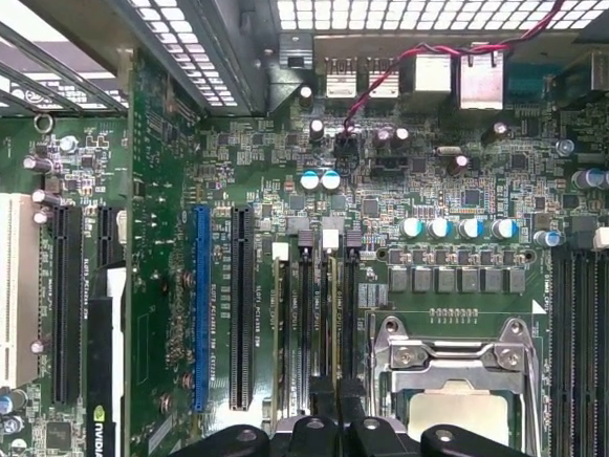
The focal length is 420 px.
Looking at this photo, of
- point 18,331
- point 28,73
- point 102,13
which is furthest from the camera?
point 18,331

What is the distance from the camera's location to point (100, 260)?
18.7cm

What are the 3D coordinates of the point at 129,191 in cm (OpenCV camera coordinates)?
(-5.1, -1.1, 12.2)

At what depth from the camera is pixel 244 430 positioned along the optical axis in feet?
0.326

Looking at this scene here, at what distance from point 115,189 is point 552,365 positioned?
0.217 meters

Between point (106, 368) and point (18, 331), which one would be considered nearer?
point (106, 368)

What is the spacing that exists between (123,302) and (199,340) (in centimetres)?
6.5

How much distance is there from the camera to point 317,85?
0.619 ft

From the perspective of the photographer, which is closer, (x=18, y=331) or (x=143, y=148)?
(x=143, y=148)

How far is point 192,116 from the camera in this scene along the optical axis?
175 mm

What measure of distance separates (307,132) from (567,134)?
11.9cm

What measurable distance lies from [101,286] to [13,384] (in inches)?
3.72

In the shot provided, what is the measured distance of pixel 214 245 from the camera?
0.192m

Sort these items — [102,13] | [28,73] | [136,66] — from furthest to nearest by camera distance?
[28,73], [136,66], [102,13]

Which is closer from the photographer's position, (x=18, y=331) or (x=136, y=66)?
(x=136, y=66)

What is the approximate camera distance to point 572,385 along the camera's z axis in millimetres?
183

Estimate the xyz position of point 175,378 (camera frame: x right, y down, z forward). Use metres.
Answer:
(-0.049, 0.057, 0.156)

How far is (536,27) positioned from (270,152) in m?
0.116

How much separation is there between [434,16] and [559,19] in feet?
0.146

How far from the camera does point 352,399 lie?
0.428ft

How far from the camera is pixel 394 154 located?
0.189m

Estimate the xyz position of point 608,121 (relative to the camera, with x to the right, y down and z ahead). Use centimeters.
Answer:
(13.9, -4.9, 18.8)

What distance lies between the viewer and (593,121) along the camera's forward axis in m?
0.188
